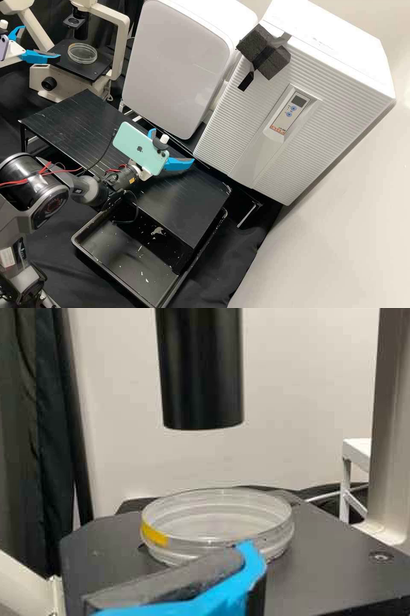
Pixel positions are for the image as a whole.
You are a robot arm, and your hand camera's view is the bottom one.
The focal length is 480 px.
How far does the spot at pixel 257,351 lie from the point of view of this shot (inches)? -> roughly 38.7 in
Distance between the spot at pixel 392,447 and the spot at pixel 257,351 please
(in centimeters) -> roughly 71.2 cm
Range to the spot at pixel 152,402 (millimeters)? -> roughly 994 mm
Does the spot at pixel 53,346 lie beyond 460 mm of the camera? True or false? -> true
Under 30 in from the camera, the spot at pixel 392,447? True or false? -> true
